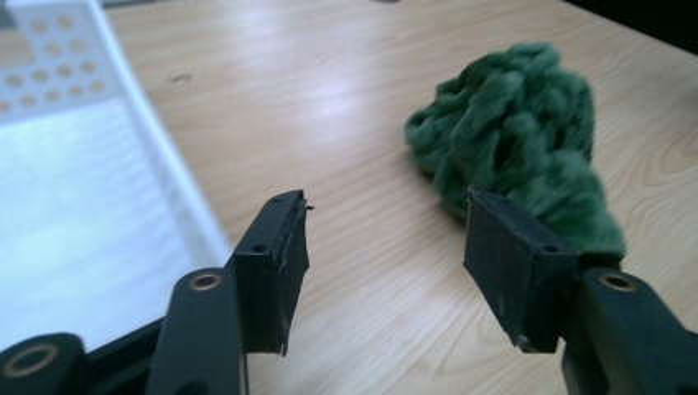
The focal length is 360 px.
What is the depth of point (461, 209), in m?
0.213
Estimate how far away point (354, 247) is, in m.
0.208
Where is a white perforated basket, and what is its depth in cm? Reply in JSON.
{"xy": [109, 229], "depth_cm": 20.0}
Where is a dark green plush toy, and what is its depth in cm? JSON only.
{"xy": [501, 137], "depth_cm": 18.1}
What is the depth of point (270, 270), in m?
0.071
